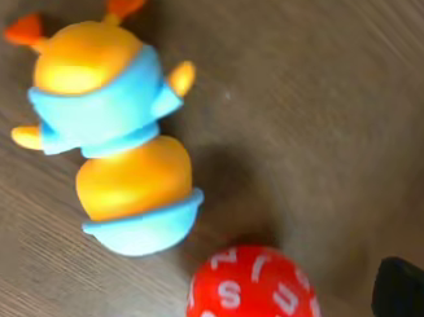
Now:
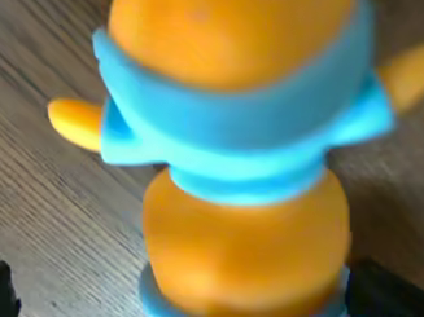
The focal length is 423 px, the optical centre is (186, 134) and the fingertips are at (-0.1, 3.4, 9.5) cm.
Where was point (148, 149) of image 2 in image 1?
[65, 137]
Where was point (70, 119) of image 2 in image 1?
[23, 133]
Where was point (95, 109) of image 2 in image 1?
[35, 127]
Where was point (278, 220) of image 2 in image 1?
[141, 154]
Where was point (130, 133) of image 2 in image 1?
[54, 131]
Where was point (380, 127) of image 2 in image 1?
[175, 103]
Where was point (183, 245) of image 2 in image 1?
[100, 186]
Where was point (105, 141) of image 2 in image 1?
[43, 139]
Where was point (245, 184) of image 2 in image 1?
[117, 139]
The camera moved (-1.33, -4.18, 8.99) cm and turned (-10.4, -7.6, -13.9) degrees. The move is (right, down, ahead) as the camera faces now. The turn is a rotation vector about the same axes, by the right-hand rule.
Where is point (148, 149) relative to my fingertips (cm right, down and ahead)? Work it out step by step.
In image 1: (65, 137)
Lens distortion: small
With the camera's turn undone = (65, 137) rotated by (10.4, 7.6, 13.9) degrees = (134, 39)
Parallax in y = 39 - 149 = -110 px
Pixels from centre = 39 - 134 = -95 px
Depth = (focal length × move down - pixels from centre × move ahead) / parallax = (423 × (-4.18) - (-95) × 8.99) / (-110) = (-1768.14 - (-854.05)) / (-110) = -914.09 / (-110) = 8.3 cm
Right of the camera = (x - centre x) × depth / focal length = (148 - 186) × 8.3 / 423 = -0.7 cm
Down from the camera = (y - centre y) × depth / focal length = (149 - 134) × 8.3 / 423 = 0.3 cm
From the fingertips = (right, down, depth) - fingertips = (-0.7, 0.3, 8.3) - (-0.1, 3.4, 9.5) = (-0.6, -3.1, -1.2) cm
Is that point where the fingertips would close? no
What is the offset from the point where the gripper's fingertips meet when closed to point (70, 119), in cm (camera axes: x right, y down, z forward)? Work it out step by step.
In image 1: (23, 133)
Lens distortion: small
With the camera's turn undone = (23, 133) rotated by (10.4, 7.6, 13.9) degrees = (95, 25)
Parallax in y = 25 - 119 = -94 px
Pixels from centre = 25 - 134 = -109 px
Depth = (focal length × move down - pixels from centre × move ahead) / parallax = (423 × (-4.18) - (-109) × 8.99) / (-94) = (-1768.14 - (-979.91)) / (-94) = -788.23 / (-94) = 8.4 cm
Right of the camera = (x - centre x) × depth / focal length = (70 - 186) × 8.4 / 423 = -2.3 cm
Down from the camera = (y - centre y) × depth / focal length = (119 - 134) × 8.4 / 423 = -0.3 cm
From the fingertips = (right, down, depth) - fingertips = (-2.3, -0.3, 8.4) - (-0.1, 3.4, 9.5) = (-2.2, -3.7, -1.1) cm
Is that point where the fingertips would close? no
